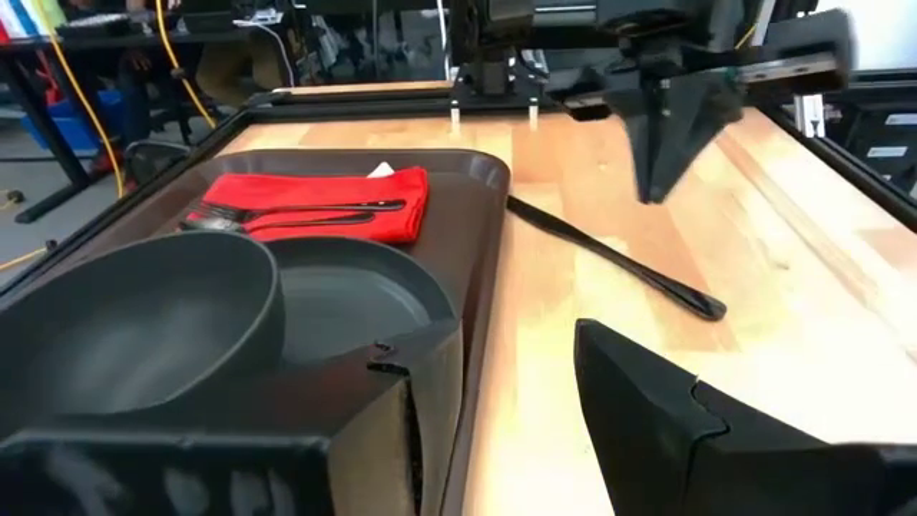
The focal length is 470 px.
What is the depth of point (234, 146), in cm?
59.6
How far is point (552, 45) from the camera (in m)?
0.827
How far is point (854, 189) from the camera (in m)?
0.433
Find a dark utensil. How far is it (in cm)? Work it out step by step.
Pixel: (615, 258)
Endpoints: (505, 204), (723, 316)
Apparent size = sqrt((723 - 505)^2 + (316 - 204)^2) = 245 px
Real size ≈ 20.8 cm
Distance = focal length * real size / apparent size = 470 * 20.8 / 245 = 39.9 cm
